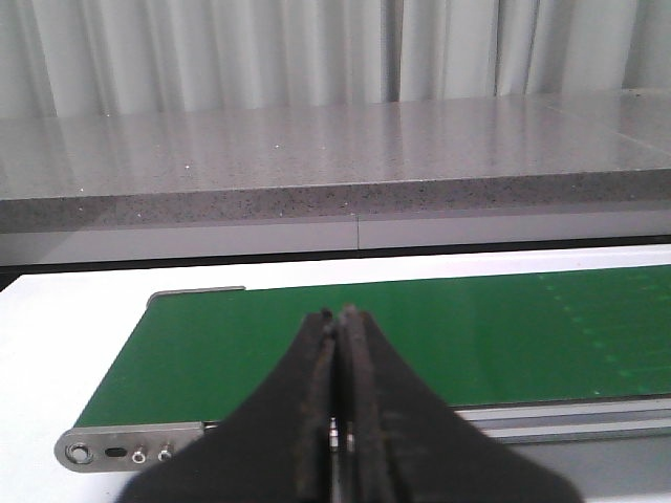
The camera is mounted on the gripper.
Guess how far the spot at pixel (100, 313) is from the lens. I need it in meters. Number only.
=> 0.535
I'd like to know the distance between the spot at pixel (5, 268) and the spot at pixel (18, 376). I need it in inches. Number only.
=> 10.0
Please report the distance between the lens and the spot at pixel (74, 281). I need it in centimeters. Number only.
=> 60.9
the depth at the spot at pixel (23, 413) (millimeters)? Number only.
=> 403
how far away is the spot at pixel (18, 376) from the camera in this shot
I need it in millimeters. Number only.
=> 444
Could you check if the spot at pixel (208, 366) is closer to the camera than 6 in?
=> No.
